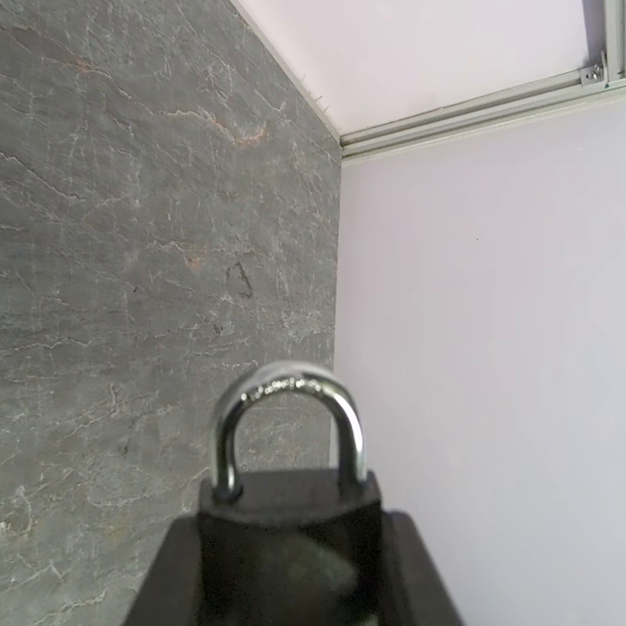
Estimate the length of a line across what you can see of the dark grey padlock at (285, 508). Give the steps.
Actual span ≈ 3.1 cm
Opposite edges: (199, 508), (380, 508)
Span in the image = 380 - 199 = 181 px
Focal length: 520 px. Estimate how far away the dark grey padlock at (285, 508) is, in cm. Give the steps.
Depth = focal length · actual span / span in the image = 520 · 3.1 / 181 = 8.9 cm
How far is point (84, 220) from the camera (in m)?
0.384
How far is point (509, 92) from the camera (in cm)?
75.1
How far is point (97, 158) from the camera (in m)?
0.402
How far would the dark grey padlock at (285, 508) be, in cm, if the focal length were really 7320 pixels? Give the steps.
Depth = focal length · actual span / span in the image = 7320 · 3.1 / 181 = 125.4 cm
